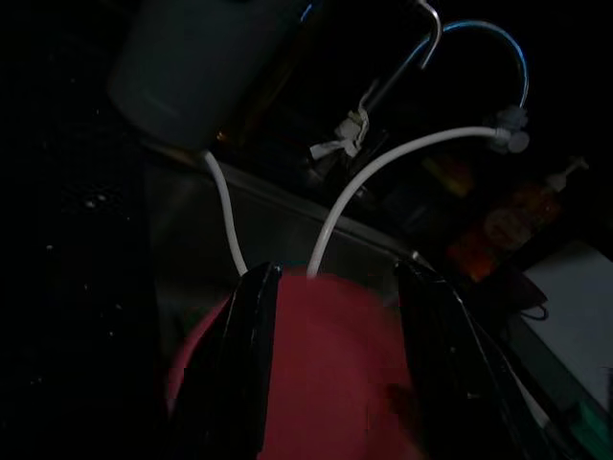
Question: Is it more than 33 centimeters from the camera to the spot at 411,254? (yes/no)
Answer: Yes.

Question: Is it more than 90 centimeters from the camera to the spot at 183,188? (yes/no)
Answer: No.

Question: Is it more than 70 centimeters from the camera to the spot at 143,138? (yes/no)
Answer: No.

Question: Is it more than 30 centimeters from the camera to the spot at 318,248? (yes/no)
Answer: Yes.

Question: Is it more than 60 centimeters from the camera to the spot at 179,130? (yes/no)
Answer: No.

